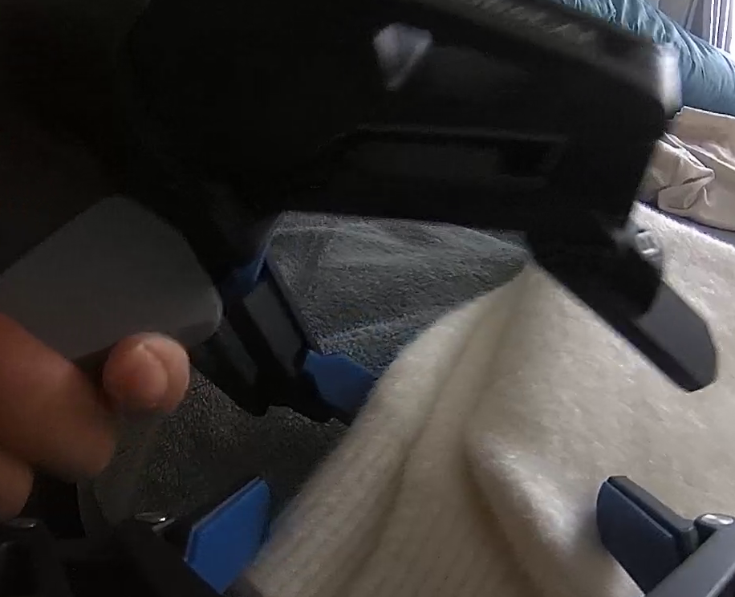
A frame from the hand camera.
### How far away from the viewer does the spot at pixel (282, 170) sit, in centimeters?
10.2 cm

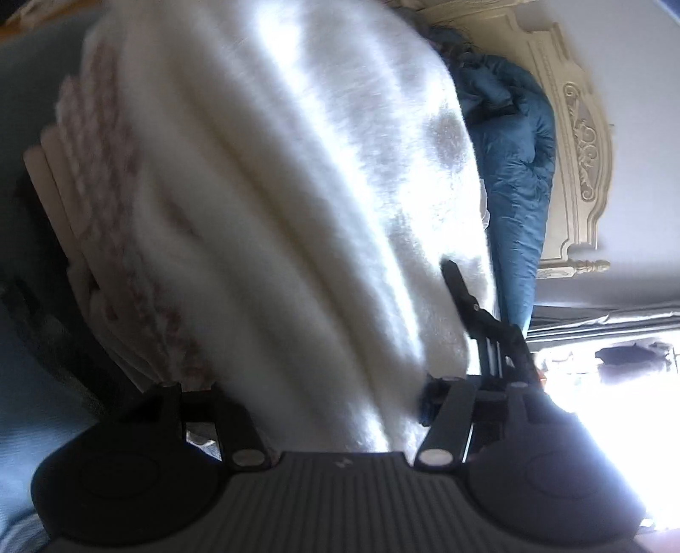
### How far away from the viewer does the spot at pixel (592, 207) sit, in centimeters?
138.2 cm

